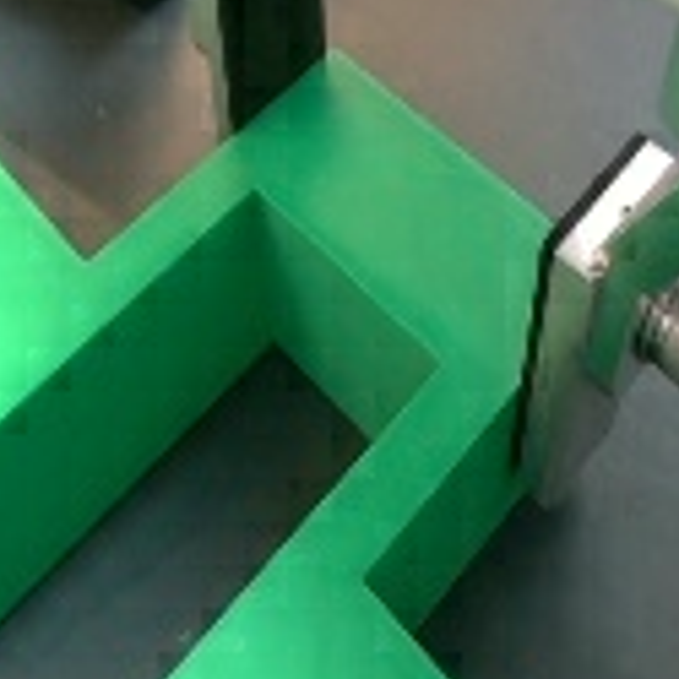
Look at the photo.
How far from the camera would you say point column 57, row 181 is?
a: 0.115m
b: 0.192m
c: 0.323m
d: 0.068m
Answer: b
How far apart, point to point, are point column 670, row 24 and point column 263, row 51?
a: 0.220m
b: 0.104m
c: 0.049m
d: 0.466m
Answer: b
Which one is more distant from the lens: point column 263, row 51 or point column 73, row 181?
a: point column 263, row 51
b: point column 73, row 181
Answer: b
Camera distance of point column 366, row 252?
a: 0.150m
b: 0.317m
Answer: a
